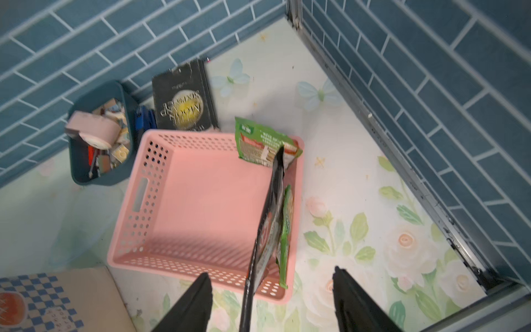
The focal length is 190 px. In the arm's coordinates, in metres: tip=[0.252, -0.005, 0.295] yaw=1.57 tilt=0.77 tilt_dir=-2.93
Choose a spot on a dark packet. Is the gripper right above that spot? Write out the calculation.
Dark packet: at (255, 272)
Spot straight below the gripper: (295, 247)
Gap right in the picture ≈ -0.030 m
Gap up in the picture ≈ -0.014 m
Picture right, in the arm's axes = (cos(yaw), sin(yaw)) = (cos(1.57), sin(1.57)) = (0.001, 1.000)
Picture up, in the arm's axes = (-sin(yaw), cos(yaw)) = (-1.000, 0.001)
Move = gap right × picture right + gap up × picture up = -0.030 × (0.001, 1.000) + (-0.014) × (-1.000, 0.001) = (0.014, -0.030) m
New position = tip + move = (0.252, -0.005) + (0.014, -0.030) = (0.266, -0.035) m
Distance to move = √(0.014² + (-0.030)²) = 0.033 m
Lined up (within 0.02 m)? 0.033 ≥ 0.02, so no
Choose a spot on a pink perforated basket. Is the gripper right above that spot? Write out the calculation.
Pink perforated basket: at (187, 224)
Spot straight below the gripper: (295, 247)
Gap right in the picture ≈ -0.245 m
Gap up in the picture ≈ 0.035 m
Picture right, in the arm's axes = (cos(yaw), sin(yaw)) = (cos(1.57), sin(1.57)) = (0.001, 1.000)
Picture up, in the arm's axes = (-sin(yaw), cos(yaw)) = (-1.000, 0.001)
Move = gap right × picture right + gap up × picture up = -0.245 × (0.001, 1.000) + 0.035 × (-1.000, 0.001) = (-0.035, -0.245) m
New position = tip + move = (0.252, -0.005) + (-0.035, -0.245) = (0.217, -0.250) m
Distance to move = √((-0.035)² + (-0.245)²) = 0.247 m
Lined up (within 0.02 m)? 0.247 ≥ 0.02, so no
